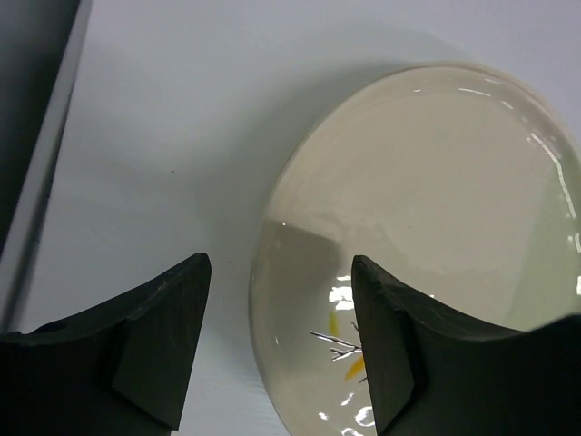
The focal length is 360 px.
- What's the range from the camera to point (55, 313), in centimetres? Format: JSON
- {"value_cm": 18}
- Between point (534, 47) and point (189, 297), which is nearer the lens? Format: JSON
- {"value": "point (189, 297)"}
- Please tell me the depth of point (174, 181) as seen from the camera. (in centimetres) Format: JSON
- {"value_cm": 18}
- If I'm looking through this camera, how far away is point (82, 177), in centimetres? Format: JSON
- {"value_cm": 17}
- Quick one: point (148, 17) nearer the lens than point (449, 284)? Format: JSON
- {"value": true}
